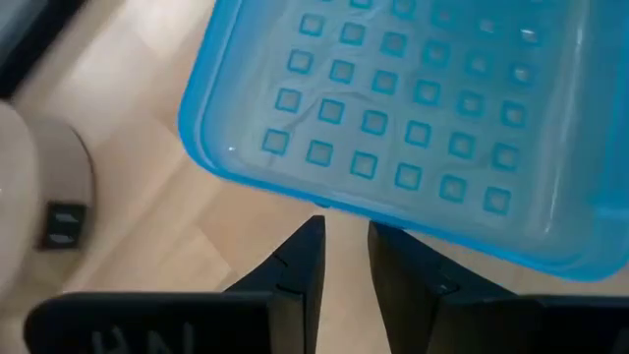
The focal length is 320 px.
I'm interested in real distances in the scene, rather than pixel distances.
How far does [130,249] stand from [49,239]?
4.2 centimetres

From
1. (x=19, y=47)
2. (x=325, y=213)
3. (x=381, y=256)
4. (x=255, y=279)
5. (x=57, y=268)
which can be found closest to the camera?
(x=255, y=279)

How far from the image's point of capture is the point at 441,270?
0.225ft

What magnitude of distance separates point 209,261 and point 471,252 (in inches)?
5.12

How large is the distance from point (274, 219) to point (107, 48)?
17.8cm

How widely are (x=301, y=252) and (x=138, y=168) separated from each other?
0.527 feet

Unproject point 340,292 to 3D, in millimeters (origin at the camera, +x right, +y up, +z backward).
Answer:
(11, -53, -151)

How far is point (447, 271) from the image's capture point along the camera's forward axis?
68 mm

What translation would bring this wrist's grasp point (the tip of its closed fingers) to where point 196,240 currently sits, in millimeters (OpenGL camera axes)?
(-78, -14, -67)

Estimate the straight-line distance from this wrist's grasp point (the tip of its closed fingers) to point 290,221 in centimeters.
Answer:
5.9

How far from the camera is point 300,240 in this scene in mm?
86

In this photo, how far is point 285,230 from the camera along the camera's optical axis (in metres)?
0.163

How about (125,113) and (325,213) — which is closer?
(325,213)

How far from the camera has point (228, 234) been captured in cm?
17.2

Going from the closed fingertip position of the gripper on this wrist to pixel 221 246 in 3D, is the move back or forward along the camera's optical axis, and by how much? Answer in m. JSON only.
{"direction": "forward", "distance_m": 0.062}

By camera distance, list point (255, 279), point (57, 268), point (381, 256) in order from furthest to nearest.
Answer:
point (57, 268), point (381, 256), point (255, 279)

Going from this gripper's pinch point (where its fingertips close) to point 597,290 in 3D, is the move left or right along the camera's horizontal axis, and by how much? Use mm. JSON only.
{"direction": "right", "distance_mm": 97}

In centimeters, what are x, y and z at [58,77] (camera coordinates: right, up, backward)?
(-18.9, 7.6, -23.0)

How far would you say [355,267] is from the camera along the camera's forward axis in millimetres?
150

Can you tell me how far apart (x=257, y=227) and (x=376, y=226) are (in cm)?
8.7

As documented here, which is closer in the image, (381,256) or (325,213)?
(381,256)

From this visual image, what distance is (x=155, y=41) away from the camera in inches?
8.28

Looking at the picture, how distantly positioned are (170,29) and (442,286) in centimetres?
22.6

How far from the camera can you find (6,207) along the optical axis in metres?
0.178

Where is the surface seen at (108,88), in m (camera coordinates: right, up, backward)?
(-0.142, 0.062, -0.215)

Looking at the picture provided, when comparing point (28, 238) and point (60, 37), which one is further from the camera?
point (60, 37)

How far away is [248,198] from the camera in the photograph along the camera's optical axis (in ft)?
0.564
